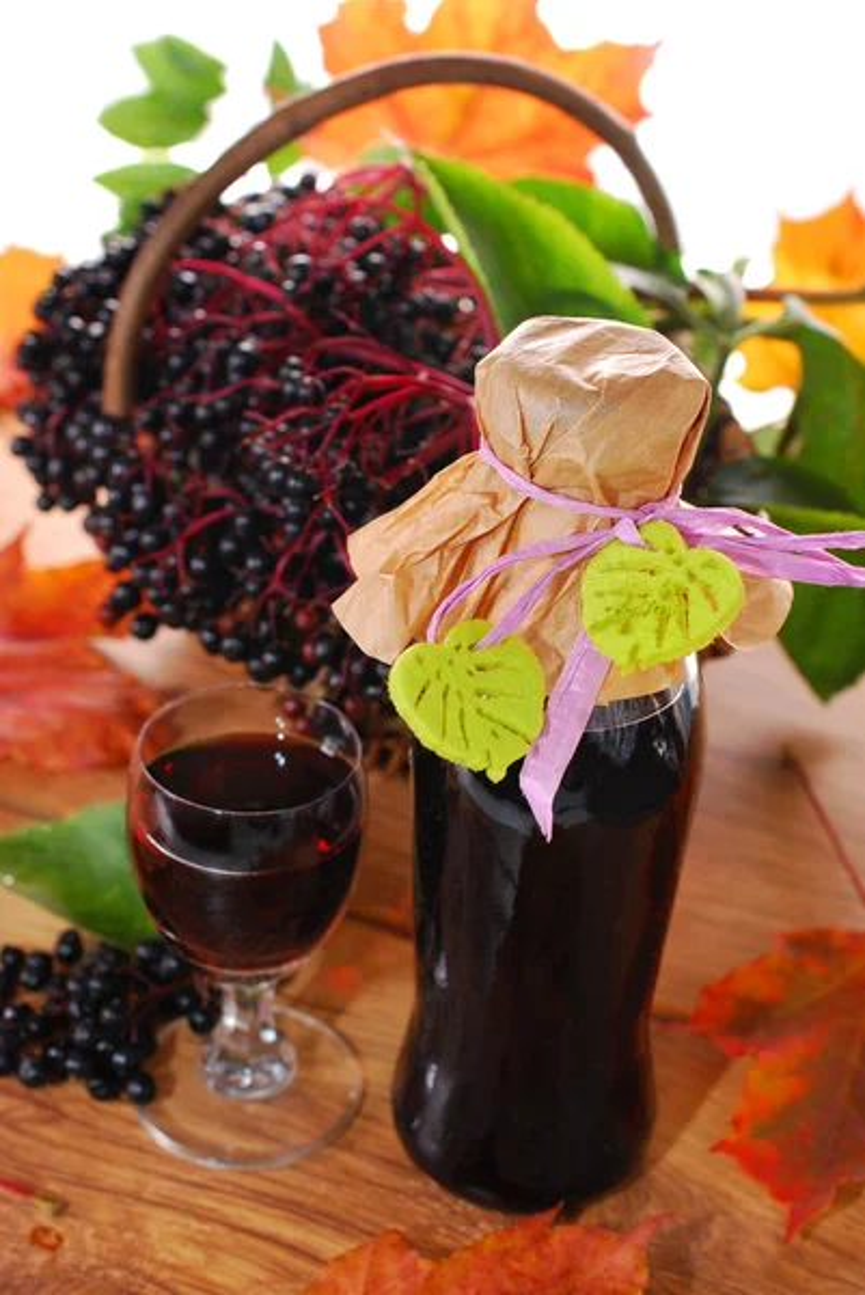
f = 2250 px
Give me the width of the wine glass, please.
4.9 cm
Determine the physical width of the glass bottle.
5.9 cm
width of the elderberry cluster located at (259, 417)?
15.3 cm
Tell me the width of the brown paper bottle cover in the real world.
9.2 cm
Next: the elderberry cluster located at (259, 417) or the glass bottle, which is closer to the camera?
The glass bottle
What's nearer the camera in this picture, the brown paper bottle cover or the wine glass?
The brown paper bottle cover
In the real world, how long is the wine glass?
12.5 cm
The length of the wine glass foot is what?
6.1 cm
